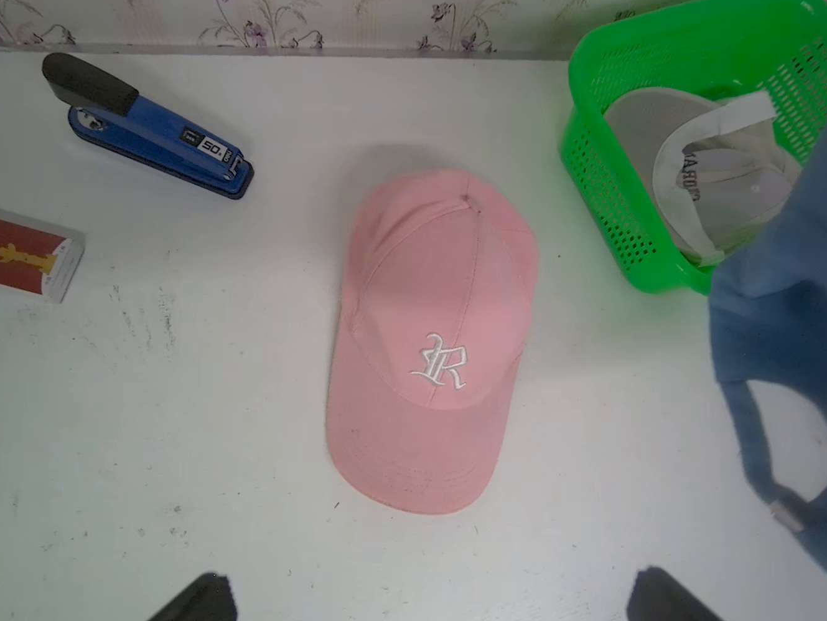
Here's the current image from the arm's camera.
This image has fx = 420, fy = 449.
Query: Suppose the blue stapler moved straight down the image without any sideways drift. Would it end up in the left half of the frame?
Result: yes
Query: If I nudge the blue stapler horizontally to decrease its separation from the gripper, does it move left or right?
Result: right
